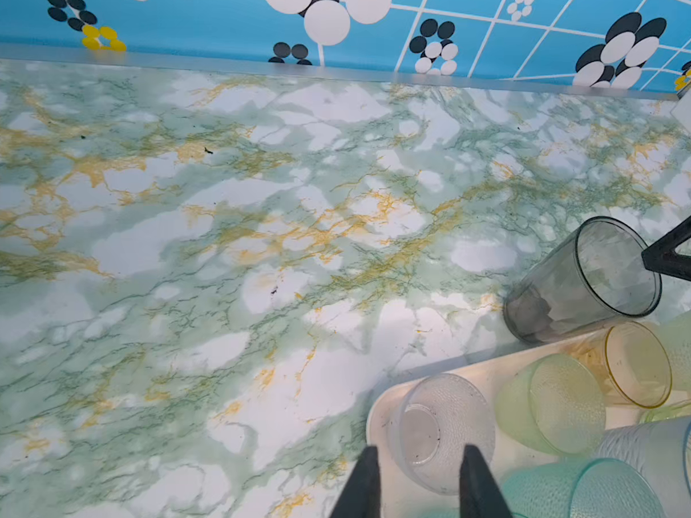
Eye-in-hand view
Query: Of the spot at (256, 98) and the spot at (366, 399), which has the smaller depth?
Result: Going with the spot at (366, 399).
Query: Tell me the distance from the viewpoint to the spot at (37, 44). Answer in meters.
Result: 0.461 m or so.
Query: how far away is the spot at (405, 253) from the spot at (517, 408)
Answer in meters.
Result: 0.180 m
Query: How much farther from the viewer is the spot at (405, 253) than the spot at (601, 498), in meters?
Result: Around 0.180 m deeper.
Query: How far back from the lens is the spot at (632, 18), in meters?
Result: The depth is 0.503 m.
Query: I want to know how far the spot at (517, 408) is from the camera. Answer in meters.
Result: It's roughly 0.295 m from the lens.
Query: Any idea how far the spot at (601, 498) is from the spot at (37, 44), in meters?
Result: That's roughly 0.641 m.
